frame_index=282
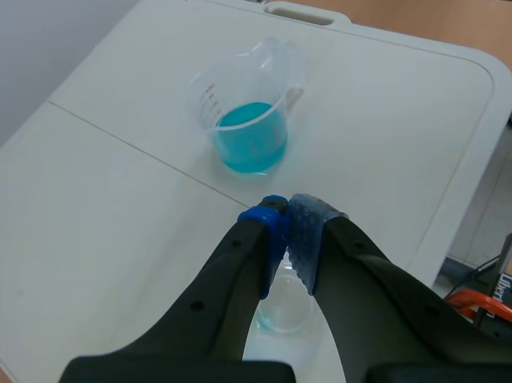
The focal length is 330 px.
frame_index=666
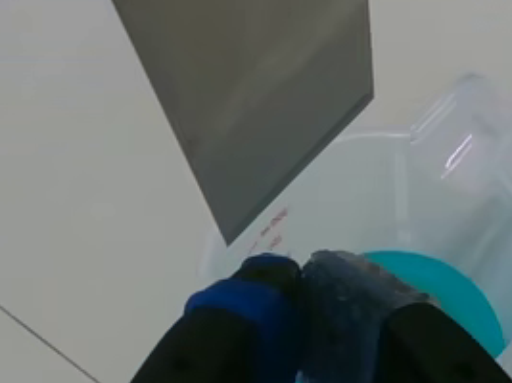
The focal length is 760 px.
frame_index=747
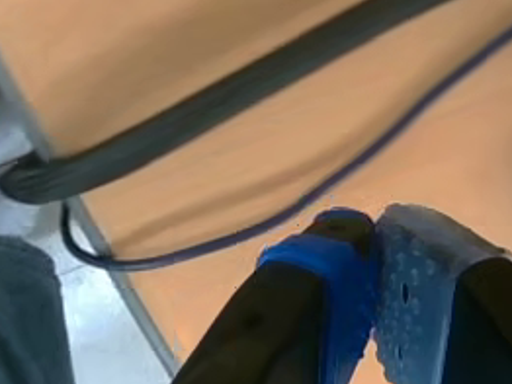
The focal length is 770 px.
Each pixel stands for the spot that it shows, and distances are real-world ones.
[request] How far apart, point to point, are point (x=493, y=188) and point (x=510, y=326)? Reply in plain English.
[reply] Roughly 0.257 meters.
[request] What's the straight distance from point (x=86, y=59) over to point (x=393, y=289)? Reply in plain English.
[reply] Approximately 0.220 meters.
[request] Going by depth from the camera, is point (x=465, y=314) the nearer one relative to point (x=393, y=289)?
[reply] Yes.
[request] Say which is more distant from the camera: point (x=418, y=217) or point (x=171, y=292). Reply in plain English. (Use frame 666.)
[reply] I think point (x=171, y=292).
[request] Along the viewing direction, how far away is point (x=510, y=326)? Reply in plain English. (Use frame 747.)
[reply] 0.090 meters or so.
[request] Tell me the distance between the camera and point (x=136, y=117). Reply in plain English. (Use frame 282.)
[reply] About 0.430 meters.
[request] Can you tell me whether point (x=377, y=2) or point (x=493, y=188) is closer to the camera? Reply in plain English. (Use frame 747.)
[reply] The closer one is point (x=377, y=2).
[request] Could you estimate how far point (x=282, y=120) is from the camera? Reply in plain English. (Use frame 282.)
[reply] Roughly 0.321 meters.
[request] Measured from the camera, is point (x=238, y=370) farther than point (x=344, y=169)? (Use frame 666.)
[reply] No.
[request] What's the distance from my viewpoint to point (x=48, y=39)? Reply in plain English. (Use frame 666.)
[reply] Close to 0.437 meters.
